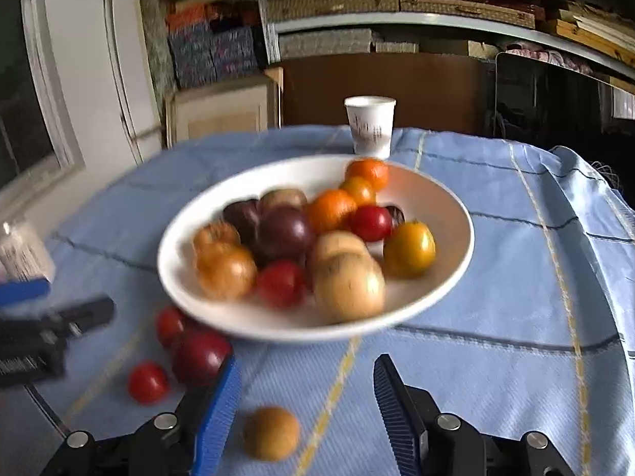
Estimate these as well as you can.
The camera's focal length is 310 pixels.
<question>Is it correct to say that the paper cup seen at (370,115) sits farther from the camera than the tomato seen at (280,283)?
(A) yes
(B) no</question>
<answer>(A)</answer>
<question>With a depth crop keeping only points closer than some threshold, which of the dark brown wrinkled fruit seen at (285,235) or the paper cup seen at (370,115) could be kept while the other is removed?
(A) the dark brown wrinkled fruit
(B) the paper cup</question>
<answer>(A)</answer>
